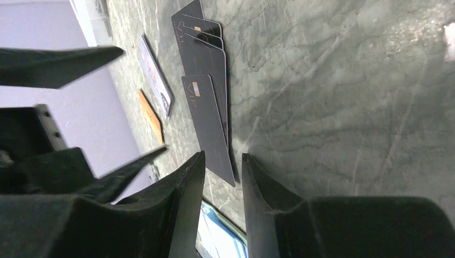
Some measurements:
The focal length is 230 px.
- Looking from the gripper camera, is the silvery-white card or the card holder at (x=225, y=234) the one farther from the fingertips? Return JSON.
- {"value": "silvery-white card"}
- Quick one: is the gripper right or left of the black cards in the frame? Return JSON.
- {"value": "right"}
- As seen in the frame, should the card holder at (x=225, y=234) be carried up or down to reach the black cards? Return JSON.
- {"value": "up"}
- If the camera-carrying gripper advances 8.6 cm, do the fingertips travel past the point even with the black cards? Return JSON.
- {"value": true}
